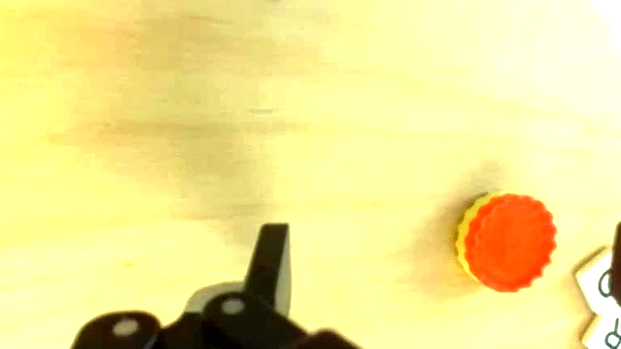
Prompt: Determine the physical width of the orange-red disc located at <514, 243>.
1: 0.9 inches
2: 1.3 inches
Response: 2

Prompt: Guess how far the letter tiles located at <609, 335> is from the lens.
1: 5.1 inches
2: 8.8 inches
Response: 2

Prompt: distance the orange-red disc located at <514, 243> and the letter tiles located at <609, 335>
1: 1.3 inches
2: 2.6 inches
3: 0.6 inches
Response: 2

